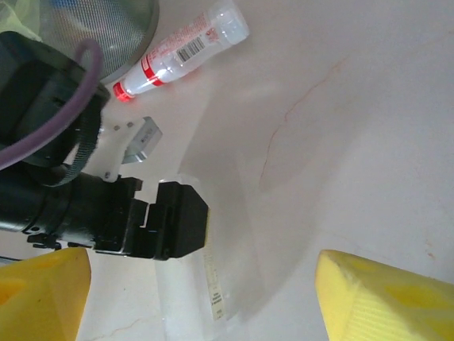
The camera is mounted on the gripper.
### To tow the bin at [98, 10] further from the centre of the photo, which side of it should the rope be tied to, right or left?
left

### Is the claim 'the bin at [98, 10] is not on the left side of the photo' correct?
no

